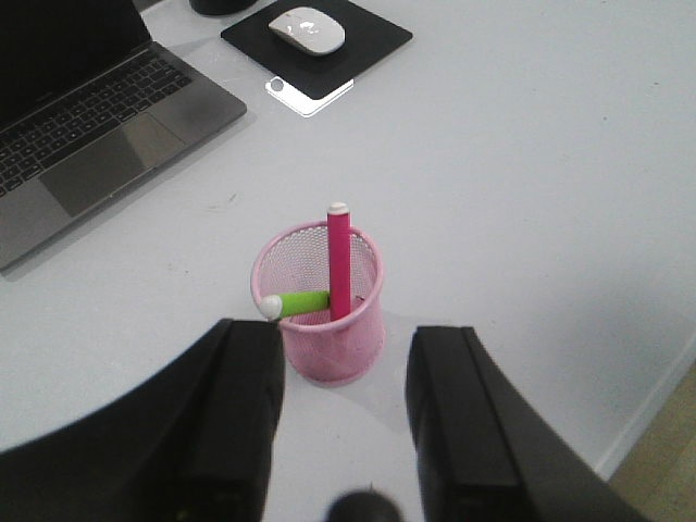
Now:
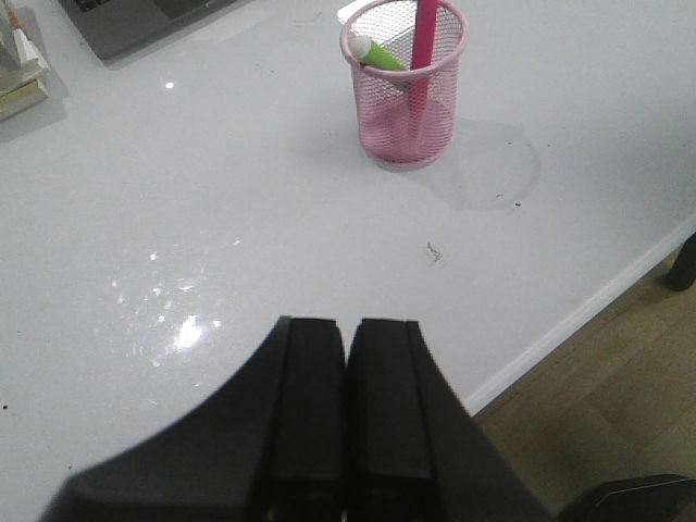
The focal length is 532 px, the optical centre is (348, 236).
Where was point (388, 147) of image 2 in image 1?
[318, 370]
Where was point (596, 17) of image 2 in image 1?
[508, 185]
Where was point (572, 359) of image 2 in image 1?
hidden
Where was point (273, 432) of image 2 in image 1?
on the gripper
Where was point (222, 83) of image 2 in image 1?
[134, 288]
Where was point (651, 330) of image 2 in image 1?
hidden
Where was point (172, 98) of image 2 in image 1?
[77, 310]
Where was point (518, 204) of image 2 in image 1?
hidden
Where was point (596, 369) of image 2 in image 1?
hidden
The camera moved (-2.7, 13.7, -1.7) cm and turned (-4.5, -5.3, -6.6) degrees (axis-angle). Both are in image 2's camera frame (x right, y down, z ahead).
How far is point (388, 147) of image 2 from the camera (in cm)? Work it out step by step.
Same point in image 1: (318, 370)
Lens distortion: small
Without the rotation = (318, 370) rotated by (4.5, 5.3, 6.6) degrees = (355, 325)
Disparity in y = 325 - 147 = 178 px
Pixels from centre = 325 - 236 = 89 px
Depth = (focal length * move down - pixels from centre * move ahead) / disparity = (532 * 13.7 - 89 * (-1.7)) / 178 = (7288.4 - (-151.3)) / 178 = 7439.7 / 178 = 41.8 cm
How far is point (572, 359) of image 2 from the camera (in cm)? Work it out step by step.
Same point in image 1: hidden, so can't triangulate
Estimated depth ≈ 107.8 cm
